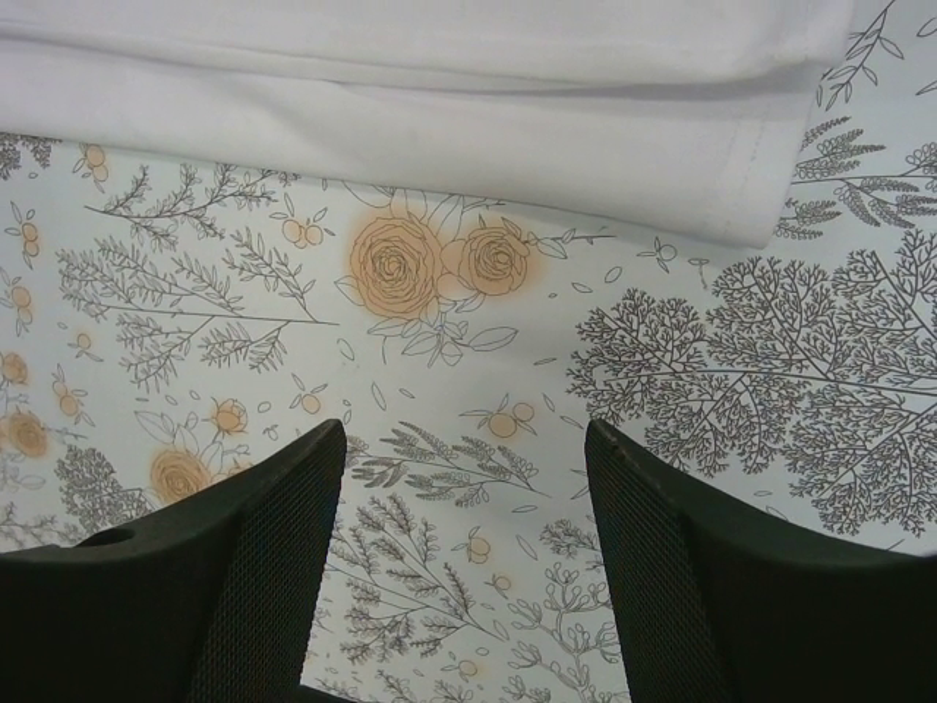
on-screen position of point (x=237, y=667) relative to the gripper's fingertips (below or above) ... below
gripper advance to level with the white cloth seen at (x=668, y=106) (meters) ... 0.103
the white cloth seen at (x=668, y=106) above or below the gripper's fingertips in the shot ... above
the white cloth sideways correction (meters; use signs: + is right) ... 0.066
